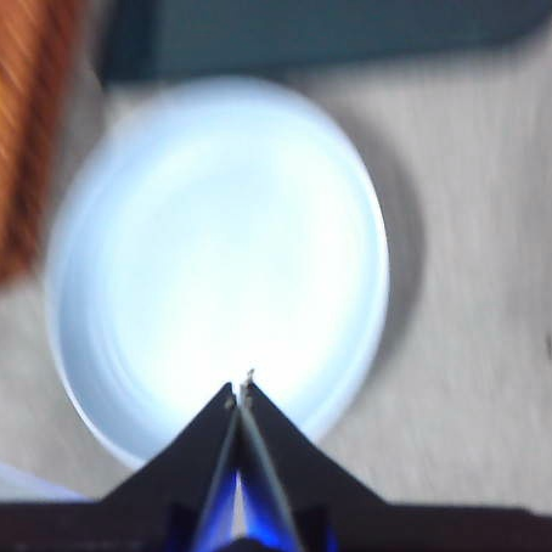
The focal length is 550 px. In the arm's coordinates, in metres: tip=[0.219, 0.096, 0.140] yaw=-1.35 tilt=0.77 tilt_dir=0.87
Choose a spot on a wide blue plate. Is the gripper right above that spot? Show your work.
Wide blue plate: at (219, 252)
Going straight down, the gripper lands at: (397, 418)
Error right in the image ≈ -0.090 m
Error up in the image ≈ 0.086 m
Image right, in the arm's axes = (cos(yaw), sin(yaw)) = (cos(-1.35), sin(-1.35)) = (0.219, -0.976)
Image up, in the arm's axes = (-sin(yaw), cos(yaw)) = (0.976, 0.219)
Move = error right × image right + error up × image up = -0.090 × (0.219, -0.976) + 0.086 × (0.976, 0.219) = (0.064, 0.107) m
Target = tip + move = (0.219, 0.096) + (0.064, 0.107) = (0.283, 0.203) m
Length of the move = √(0.064² + 0.107²) = 0.125 m
Lined up (within 0.02 m)? 0.125 ≥ 0.02, so no
